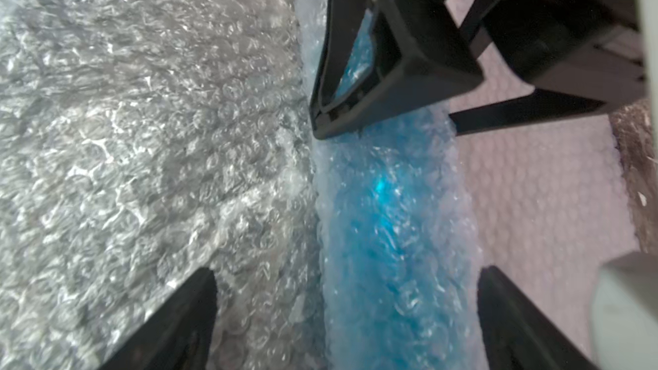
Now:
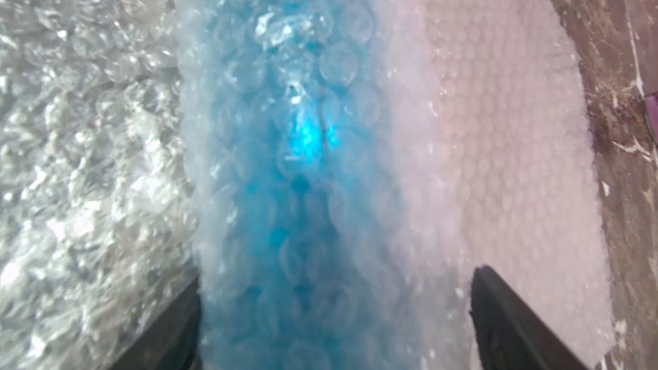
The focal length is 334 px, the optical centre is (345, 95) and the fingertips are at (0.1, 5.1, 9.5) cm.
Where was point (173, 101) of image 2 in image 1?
[300, 121]
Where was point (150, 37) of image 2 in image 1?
[284, 79]
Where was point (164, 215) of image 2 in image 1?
[300, 194]
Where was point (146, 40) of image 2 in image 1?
[282, 81]
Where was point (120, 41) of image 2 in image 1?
[269, 82]
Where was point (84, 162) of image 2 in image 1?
[254, 158]
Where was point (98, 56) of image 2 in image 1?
[257, 92]
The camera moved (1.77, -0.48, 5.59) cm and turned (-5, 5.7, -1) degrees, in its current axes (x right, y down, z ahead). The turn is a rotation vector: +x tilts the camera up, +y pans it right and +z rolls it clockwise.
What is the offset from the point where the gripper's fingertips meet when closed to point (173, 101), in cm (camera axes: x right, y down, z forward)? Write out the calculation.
In image 1: (300, 121)
Lens distortion: small
With the camera's turn undone = (300, 121) rotated by (5, -5.7, 1) degrees = (266, 91)
Parallax in x = 266 − 173 = 93 px
Pixels from centre = 266 − 345 = -79 px
Depth = (focal length × move right − pixels from centre × move ahead) / parallax = (334 × 1.77 − (-79) × 5.59) / 93 = (591.18 − (-441.61)) / 93 = 1032.79 / 93 = 11.1 cm
Right of the camera = (x − centre x) × depth / focal length = (173 − 345) × 11.1 / 334 = -5.7 cm
Down from the camera = (y − centre y) × depth / focal length = (101 − 95) × 11.1 / 334 = 0.2 cm
Offset = (right, down, depth) − fingertips = (-5.7, 0.2, 11.1) − (0.1, 5.1, 9.5) = (-5.8, -4.9, 1.6) cm
Is that point where the fingertips would close? no
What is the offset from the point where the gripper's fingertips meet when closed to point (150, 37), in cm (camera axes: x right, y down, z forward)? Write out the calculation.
In image 1: (284, 79)
Lens distortion: small
With the camera's turn undone = (284, 79) rotated by (5, -5.7, 1) degrees = (249, 47)
Parallax in x = 249 − 150 = 99 px
Pixels from centre = 249 − 345 = -96 px
Depth = (focal length × move right − pixels from centre × move ahead) / parallax = (334 × 1.77 − (-96) × 5.59) / 99 = (591.18 − (-536.64)) / 99 = 1127.82 / 99 = 11.4 cm
Right of the camera ≈ -6.7 cm
Down from the camera ≈ -1.8 cm
Offset = (right, down, depth) − fingertips = (-6.7, -1.8, 11.4) − (0.1, 5.1, 9.5) = (-6.8, -6.9, 1.9) cm
Is that point where the fingertips would close? no
